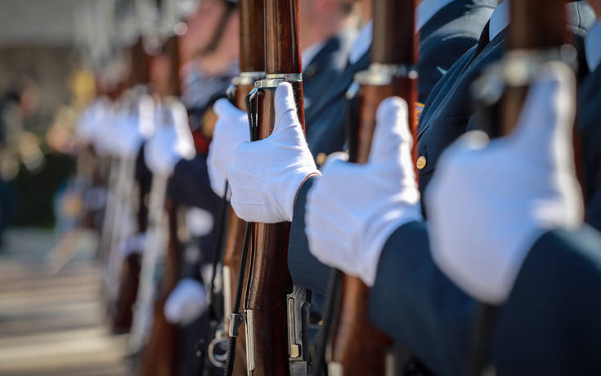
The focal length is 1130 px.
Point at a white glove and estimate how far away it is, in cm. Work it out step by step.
Position in the image: (506, 192)
Opposite edges: (455, 281), (571, 74)
Size in the image = sqrt((571 - 455)^2 + (281 - 74)^2) = 237 px
Physical size: about 17.0 cm
Depth = focal length * physical size / size in the image = 1130 * 17.0 / 237 = 81.1 cm
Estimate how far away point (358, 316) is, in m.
1.000
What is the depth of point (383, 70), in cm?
98.9
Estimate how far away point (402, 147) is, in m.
0.964
